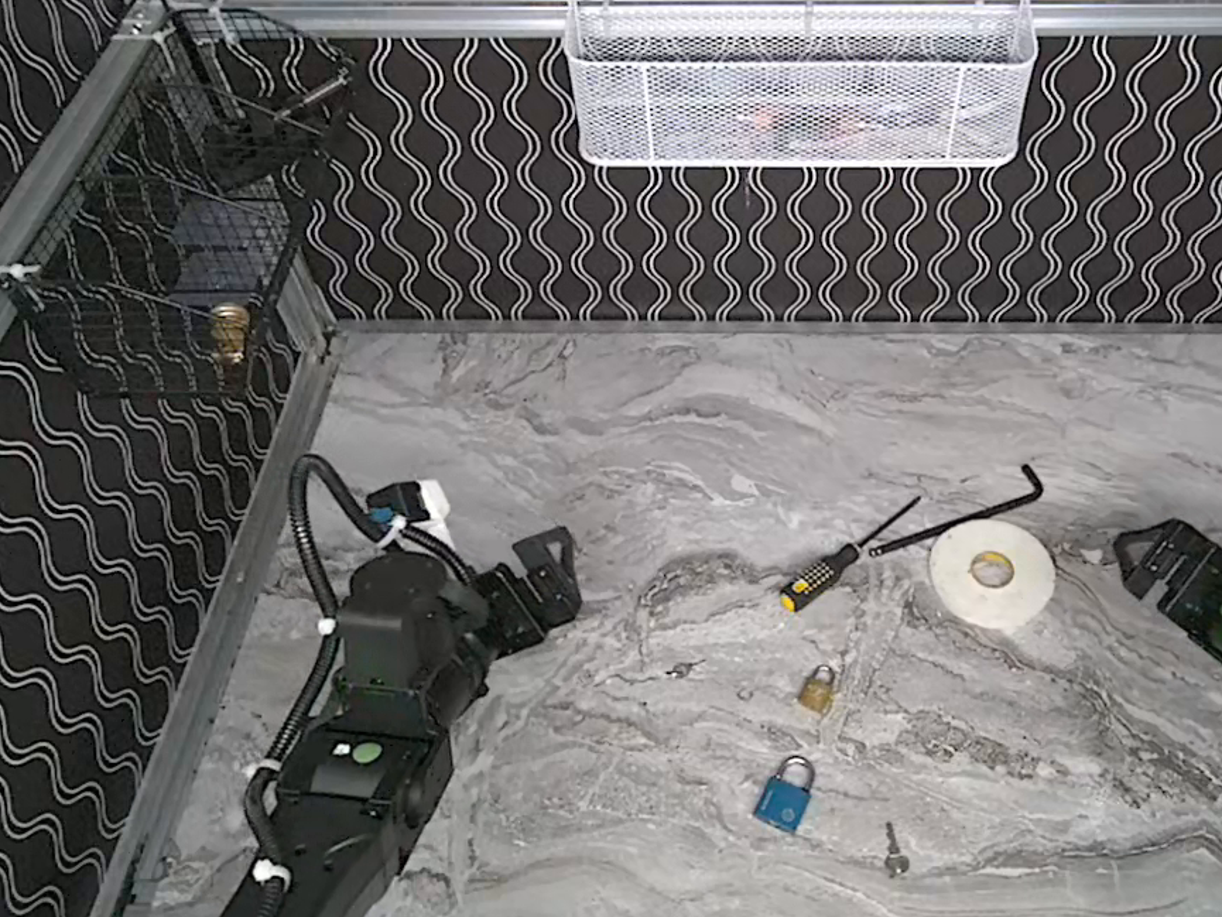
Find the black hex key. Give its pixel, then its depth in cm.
(1027, 472), 109.6 cm
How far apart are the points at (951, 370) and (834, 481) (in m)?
0.21
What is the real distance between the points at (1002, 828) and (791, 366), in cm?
53.9
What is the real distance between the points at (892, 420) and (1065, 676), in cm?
33.2
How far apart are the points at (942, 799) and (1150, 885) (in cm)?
17.2
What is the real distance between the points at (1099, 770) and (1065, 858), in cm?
8.6
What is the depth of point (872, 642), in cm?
97.6
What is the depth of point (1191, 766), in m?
0.90
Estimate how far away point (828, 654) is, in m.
0.96
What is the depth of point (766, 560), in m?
1.03
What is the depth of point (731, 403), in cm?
115.4
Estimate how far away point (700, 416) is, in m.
1.14
